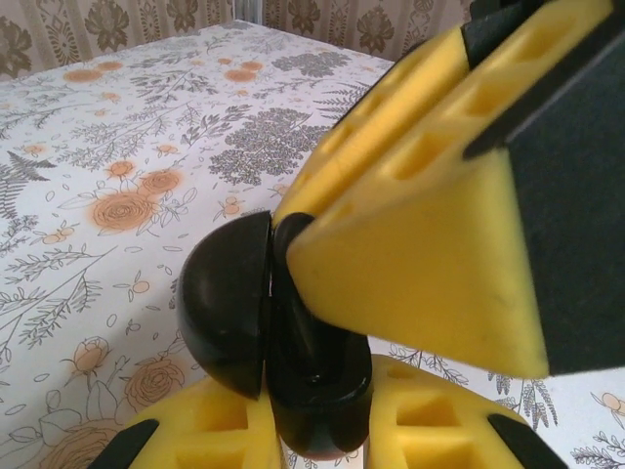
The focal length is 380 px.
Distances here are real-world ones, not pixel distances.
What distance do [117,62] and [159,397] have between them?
18.11 inches

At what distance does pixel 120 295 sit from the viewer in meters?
0.22

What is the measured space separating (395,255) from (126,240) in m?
0.24

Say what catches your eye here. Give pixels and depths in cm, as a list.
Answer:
- earbud (303, 342): 7.0 cm

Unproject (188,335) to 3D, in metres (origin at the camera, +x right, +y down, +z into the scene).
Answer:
(-0.021, 0.017, 0.064)

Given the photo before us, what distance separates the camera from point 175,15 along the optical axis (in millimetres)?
608

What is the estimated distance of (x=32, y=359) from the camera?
7.42 inches

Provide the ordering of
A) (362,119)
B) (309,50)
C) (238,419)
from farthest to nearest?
(309,50)
(362,119)
(238,419)

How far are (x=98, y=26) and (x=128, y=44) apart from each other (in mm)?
50

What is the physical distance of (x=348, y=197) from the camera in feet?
0.20

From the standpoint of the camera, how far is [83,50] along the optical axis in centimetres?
50.5

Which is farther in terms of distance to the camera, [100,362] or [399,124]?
[100,362]

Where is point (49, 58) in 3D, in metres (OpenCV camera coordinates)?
(-0.335, -0.223, 0.474)

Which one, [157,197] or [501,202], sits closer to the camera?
[501,202]

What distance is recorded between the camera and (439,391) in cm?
6.9

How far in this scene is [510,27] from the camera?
85mm

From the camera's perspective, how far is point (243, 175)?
32.4 centimetres

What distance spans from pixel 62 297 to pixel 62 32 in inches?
16.82
